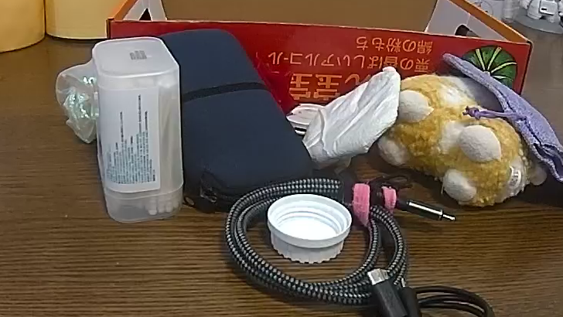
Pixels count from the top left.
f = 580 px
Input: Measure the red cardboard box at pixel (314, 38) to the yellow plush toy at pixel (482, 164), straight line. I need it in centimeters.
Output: 16.3 centimeters
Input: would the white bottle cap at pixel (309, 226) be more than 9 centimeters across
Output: No
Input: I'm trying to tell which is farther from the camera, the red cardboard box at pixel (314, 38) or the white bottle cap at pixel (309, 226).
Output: The red cardboard box
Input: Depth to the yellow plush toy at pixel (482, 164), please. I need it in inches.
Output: 12.4 inches
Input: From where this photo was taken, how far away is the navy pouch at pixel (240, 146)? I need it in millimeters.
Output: 318 millimeters
